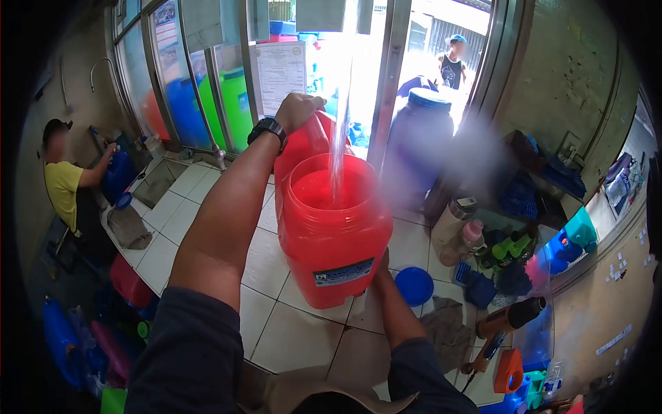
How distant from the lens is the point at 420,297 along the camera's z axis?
1.780 ft

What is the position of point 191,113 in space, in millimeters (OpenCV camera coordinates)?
(-749, -462, 791)

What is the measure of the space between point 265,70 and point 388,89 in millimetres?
410

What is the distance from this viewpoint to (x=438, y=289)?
1.844ft

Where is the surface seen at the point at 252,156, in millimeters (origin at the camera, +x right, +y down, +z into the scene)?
(-116, -64, 255)

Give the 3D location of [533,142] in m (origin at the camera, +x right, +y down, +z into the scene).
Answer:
(0.436, -0.144, 0.312)

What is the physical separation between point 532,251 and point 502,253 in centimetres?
13.2

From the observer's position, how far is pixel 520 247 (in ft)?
1.654

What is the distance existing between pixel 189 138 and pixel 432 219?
4.058 feet

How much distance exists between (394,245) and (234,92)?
86.2 cm

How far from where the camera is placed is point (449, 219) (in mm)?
578

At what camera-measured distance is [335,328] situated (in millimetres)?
493

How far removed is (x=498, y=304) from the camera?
1.682ft

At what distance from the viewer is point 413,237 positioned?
0.688 meters

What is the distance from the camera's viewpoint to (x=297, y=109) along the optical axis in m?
0.340

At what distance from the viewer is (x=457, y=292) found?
0.548 m

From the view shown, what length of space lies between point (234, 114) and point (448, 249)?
979 mm
